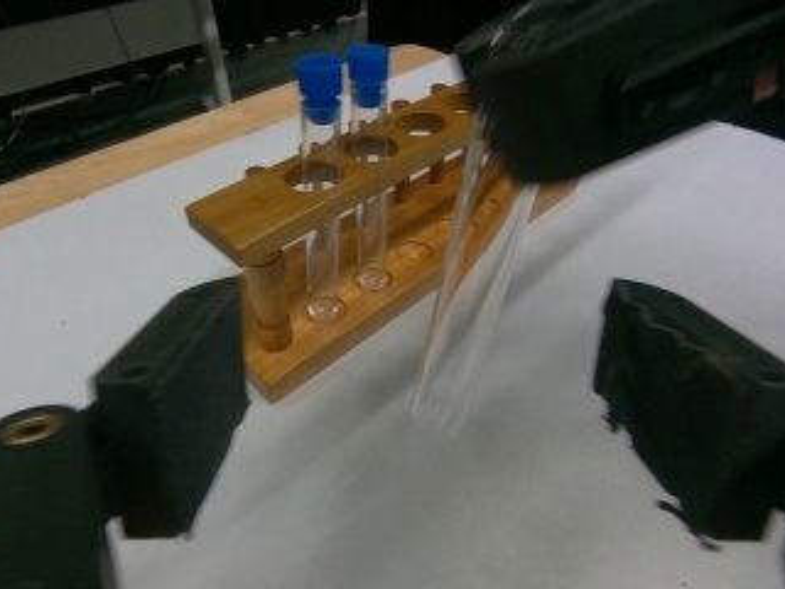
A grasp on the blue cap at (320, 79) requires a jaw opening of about 1.5 cm.
